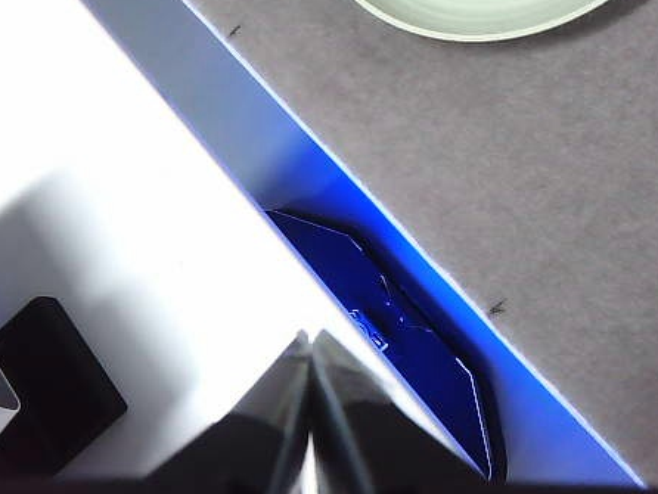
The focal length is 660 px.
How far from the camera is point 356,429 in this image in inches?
3.66

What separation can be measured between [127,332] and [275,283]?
0.301 ft

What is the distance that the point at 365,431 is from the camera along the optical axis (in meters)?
0.093

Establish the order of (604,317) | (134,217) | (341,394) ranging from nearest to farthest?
(341,394) → (604,317) → (134,217)

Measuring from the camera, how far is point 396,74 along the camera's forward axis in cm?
36.0

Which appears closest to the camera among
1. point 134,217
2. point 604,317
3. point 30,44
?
point 604,317

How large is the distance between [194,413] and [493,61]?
246 millimetres

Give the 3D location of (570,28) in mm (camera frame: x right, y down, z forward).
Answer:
(123, -112, 340)

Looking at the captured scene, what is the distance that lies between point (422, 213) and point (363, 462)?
0.270 metres

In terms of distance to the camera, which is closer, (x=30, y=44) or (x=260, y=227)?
(x=260, y=227)

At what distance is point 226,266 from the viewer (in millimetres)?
368

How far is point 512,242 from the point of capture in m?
0.334

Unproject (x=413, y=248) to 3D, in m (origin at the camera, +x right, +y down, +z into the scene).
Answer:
(0.046, 0.001, 0.362)

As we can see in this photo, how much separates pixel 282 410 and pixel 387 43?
300mm

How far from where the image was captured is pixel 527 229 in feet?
1.091

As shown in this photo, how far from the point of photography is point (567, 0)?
1.086 ft

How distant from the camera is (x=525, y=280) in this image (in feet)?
1.081

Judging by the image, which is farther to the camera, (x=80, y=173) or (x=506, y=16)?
(x=80, y=173)

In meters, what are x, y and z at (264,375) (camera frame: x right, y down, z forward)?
(-0.011, 0.021, 0.111)

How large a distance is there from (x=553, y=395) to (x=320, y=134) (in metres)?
0.179

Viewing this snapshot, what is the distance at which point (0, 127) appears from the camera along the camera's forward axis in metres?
0.416

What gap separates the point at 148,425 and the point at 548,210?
0.790 feet

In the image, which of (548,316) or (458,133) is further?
(458,133)
